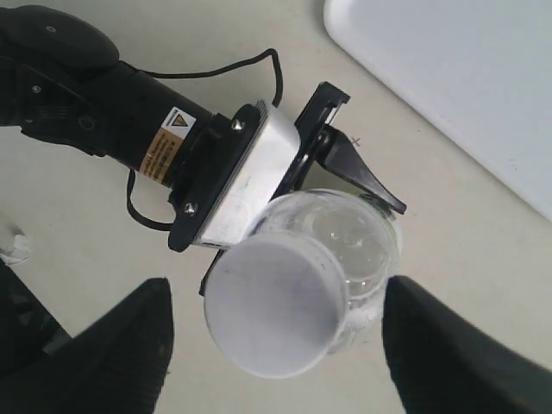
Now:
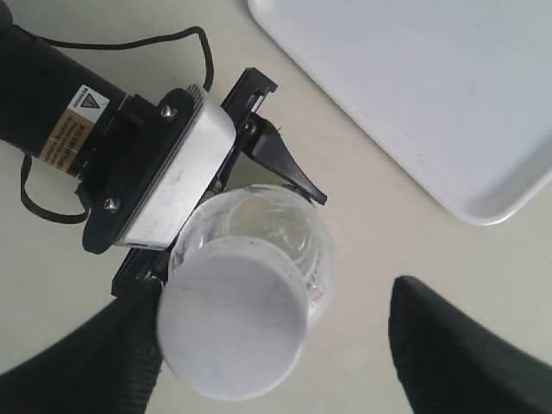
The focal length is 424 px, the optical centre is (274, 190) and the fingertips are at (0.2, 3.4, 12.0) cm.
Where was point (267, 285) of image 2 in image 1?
[299, 273]
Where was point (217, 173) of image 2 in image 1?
[286, 181]
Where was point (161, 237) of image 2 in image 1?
[232, 239]
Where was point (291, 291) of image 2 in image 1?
[321, 280]
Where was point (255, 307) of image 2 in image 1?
[289, 292]
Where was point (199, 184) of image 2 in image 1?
[266, 190]
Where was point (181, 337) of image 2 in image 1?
[225, 313]
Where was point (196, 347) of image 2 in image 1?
[237, 323]
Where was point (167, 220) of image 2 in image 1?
[237, 223]
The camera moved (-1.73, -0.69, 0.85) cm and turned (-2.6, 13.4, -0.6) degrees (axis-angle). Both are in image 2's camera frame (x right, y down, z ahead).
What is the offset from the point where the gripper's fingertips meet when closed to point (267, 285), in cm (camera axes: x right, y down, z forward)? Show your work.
In image 1: (299, 273)
Lens distortion: small
Corrected for the turn = (299, 273) rotated by (2.6, -13.4, 0.6) degrees = (198, 254)
Disparity in x = 198 - 267 = -69 px
Pixels from centre = 198 - 274 = -76 px
Depth = (focal length × move right - pixels from centre × move ahead) / disparity = (424 × (-1.73) - (-76) × 0.85) / (-69) = (-733.52 - (-64.6)) / (-69) = -668.92 / (-69) = 9.7 cm
Right of the camera = (x - centre x) × depth / focal length = (267 - 274) × 9.7 / 424 = -0.2 cm
Down from the camera = (y - centre y) × depth / focal length = (285 - 190) × 9.7 / 424 = 2.2 cm
From the fingertips = (right, down, depth) - fingertips = (-0.2, 2.2, 9.7) - (0.2, 3.4, 12.0) = (-0.4, -1.2, -2.3) cm
Would closing now pinch that exact spot? no
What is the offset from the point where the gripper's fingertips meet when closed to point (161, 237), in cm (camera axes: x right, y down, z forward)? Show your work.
In image 1: (232, 239)
Lens distortion: small
Corrected for the turn = (232, 239) rotated by (2.6, -13.4, 0.6) degrees = (127, 221)
Disparity in x = 127 - 161 = -34 px
Pixels from centre = 127 - 274 = -147 px
Depth = (focal length × move right - pixels from centre × move ahead) / disparity = (424 × (-1.73) - (-147) × 0.85) / (-34) = (-733.52 - (-124.95)) / (-34) = -608.57 / (-34) = 17.9 cm
Right of the camera = (x - centre x) × depth / focal length = (161 - 274) × 17.9 / 424 = -4.8 cm
Down from the camera = (y - centre y) × depth / focal length = (237 - 190) × 17.9 / 424 = 2.0 cm
From the fingertips = (right, down, depth) - fingertips = (-4.8, 2.0, 17.9) - (0.2, 3.4, 12.0) = (-5.0, -1.4, 5.9) cm
Would closing now pinch that exact spot? no
